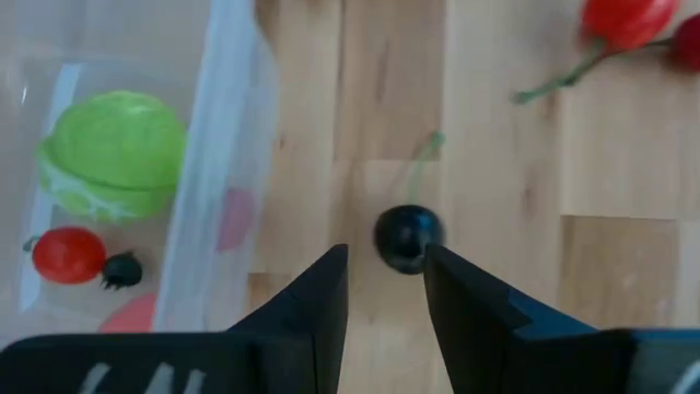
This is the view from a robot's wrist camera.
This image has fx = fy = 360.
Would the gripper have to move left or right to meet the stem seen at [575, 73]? My answer: right.
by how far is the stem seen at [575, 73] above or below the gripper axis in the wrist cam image That's 53 mm up, gripper frame.
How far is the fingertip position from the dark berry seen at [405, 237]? 17 mm.
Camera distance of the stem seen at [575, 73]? The depth is 131 mm.
